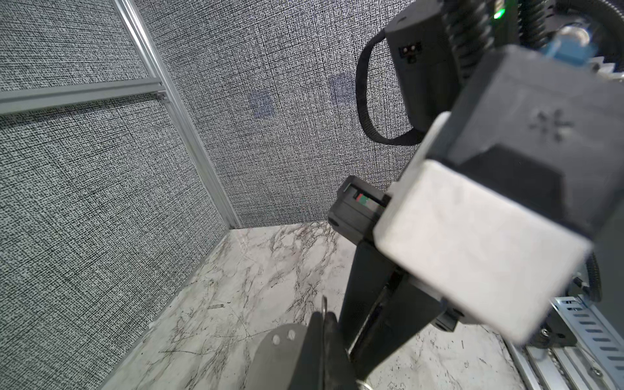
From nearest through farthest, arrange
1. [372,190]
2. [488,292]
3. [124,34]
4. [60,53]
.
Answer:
[488,292], [372,190], [60,53], [124,34]

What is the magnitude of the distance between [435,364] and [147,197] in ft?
2.37

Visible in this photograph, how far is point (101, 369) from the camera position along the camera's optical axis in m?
0.45

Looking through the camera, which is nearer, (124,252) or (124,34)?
(124,252)

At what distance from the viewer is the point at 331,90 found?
1.876ft

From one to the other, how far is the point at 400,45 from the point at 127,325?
0.71m

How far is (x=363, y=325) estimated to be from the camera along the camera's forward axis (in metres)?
0.11

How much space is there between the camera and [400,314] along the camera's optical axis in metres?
0.10

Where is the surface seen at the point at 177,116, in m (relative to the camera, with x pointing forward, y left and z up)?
(0.669, 0.442, 0.241)

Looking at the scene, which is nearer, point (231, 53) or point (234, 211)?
point (231, 53)

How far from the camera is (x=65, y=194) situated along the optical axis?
43.2cm

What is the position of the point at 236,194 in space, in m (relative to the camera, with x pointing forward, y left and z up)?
(0.803, 0.313, 0.020)

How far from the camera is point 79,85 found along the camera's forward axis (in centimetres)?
44.6

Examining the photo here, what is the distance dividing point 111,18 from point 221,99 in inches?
11.03

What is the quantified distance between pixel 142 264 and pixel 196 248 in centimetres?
16.0

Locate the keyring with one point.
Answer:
(280,351)

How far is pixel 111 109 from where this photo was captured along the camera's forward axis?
51.6 centimetres

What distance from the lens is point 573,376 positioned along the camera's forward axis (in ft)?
0.90
